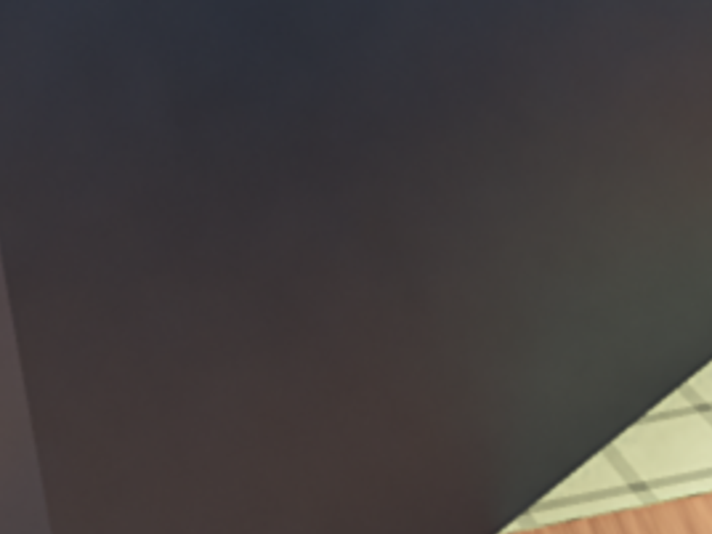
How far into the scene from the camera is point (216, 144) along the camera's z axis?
0.848ft

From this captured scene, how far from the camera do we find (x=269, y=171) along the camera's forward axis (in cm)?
26.9

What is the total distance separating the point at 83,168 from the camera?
0.782 ft

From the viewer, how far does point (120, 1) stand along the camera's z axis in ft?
0.780

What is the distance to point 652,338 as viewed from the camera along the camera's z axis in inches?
14.73
